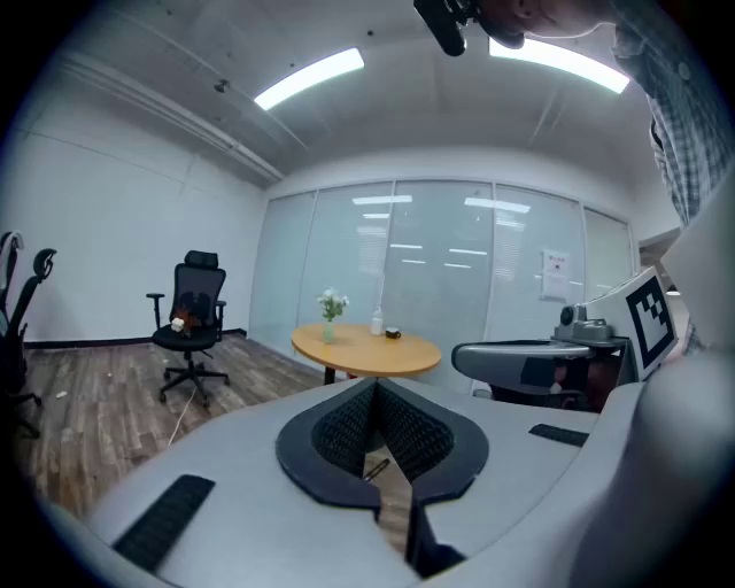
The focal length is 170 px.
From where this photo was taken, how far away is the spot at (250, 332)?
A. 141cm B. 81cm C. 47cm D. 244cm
D
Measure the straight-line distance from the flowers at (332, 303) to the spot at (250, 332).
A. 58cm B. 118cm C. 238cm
C
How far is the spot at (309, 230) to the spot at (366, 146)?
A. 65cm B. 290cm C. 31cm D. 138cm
D
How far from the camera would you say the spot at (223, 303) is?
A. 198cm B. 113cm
B
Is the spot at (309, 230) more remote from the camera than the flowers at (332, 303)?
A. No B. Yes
B
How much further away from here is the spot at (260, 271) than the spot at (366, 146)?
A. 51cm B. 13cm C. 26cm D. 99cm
A
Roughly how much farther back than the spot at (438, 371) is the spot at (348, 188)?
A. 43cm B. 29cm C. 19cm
A
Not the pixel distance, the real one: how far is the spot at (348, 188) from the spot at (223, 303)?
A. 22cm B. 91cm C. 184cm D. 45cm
C
